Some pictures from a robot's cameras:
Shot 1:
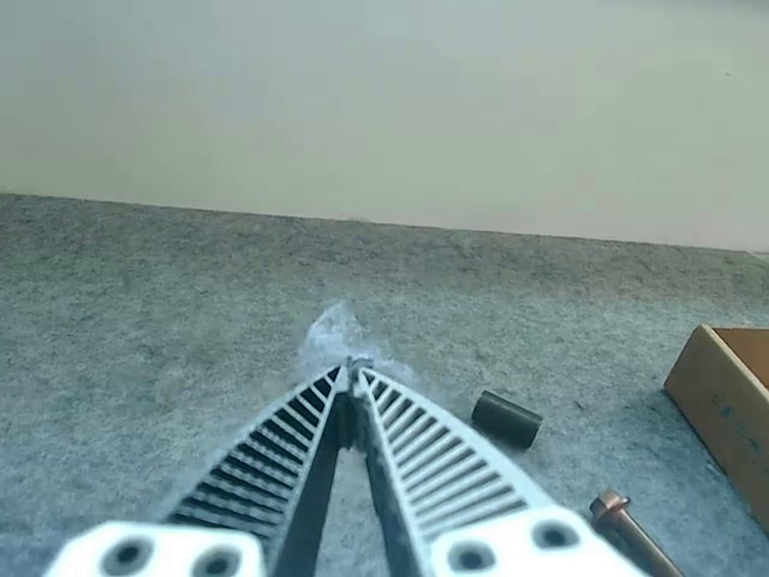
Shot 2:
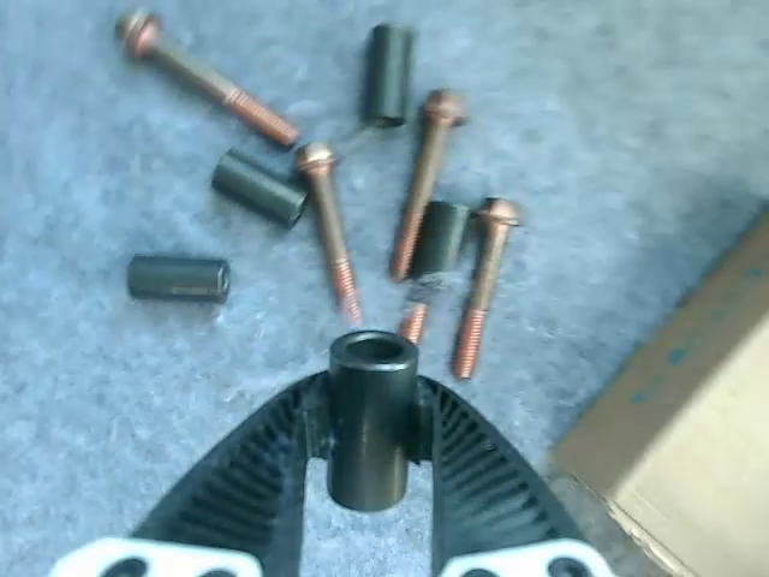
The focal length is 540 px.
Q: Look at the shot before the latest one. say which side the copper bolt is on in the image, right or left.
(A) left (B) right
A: B
